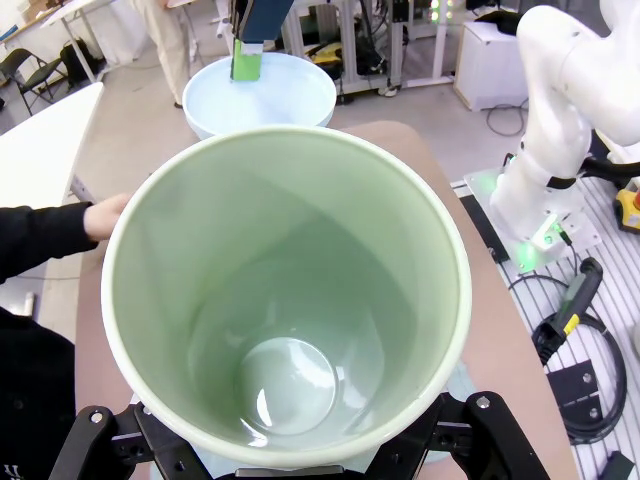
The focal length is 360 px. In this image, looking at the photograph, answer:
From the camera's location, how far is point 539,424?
1.064ft

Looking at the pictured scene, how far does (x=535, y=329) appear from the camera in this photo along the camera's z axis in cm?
51.5

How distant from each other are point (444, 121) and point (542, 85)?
1627mm

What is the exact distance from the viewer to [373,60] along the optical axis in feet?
6.148

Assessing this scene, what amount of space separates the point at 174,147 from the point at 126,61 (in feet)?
5.671

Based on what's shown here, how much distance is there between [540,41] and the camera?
37.6 cm

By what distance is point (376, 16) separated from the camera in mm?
1713

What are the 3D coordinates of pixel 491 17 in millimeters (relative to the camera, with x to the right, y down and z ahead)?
(1008, -1296, 1576)

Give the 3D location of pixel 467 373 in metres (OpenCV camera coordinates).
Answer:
(0.177, 0.143, 0.371)

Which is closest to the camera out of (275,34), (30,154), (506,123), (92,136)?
(275,34)

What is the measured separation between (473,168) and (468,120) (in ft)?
1.310

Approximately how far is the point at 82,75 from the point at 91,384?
341.8cm

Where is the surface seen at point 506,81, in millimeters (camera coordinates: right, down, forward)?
(1131, -969, 1753)

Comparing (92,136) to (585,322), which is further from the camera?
(92,136)

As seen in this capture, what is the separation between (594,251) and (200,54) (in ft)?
9.507

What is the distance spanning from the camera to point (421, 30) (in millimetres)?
2456

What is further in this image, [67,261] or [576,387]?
[67,261]

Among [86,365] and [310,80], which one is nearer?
[310,80]

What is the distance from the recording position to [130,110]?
7.652ft

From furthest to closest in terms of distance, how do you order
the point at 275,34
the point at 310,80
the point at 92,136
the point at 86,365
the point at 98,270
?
the point at 92,136
the point at 98,270
the point at 86,365
the point at 310,80
the point at 275,34

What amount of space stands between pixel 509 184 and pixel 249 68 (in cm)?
50.3

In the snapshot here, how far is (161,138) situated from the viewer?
207.8 centimetres

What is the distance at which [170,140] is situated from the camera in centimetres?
205.3
